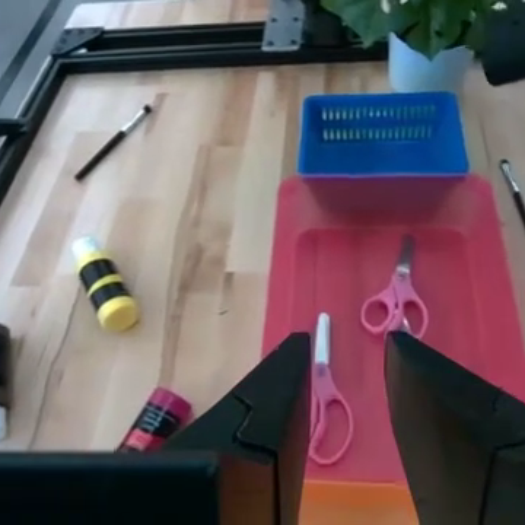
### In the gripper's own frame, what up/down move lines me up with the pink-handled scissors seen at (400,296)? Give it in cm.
down by 11.0 cm

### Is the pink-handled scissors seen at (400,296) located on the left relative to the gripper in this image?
no

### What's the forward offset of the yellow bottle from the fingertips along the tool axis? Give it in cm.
~27.4 cm

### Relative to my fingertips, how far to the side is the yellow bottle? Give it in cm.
left by 17.5 cm

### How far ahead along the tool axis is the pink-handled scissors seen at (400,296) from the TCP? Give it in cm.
~28.3 cm

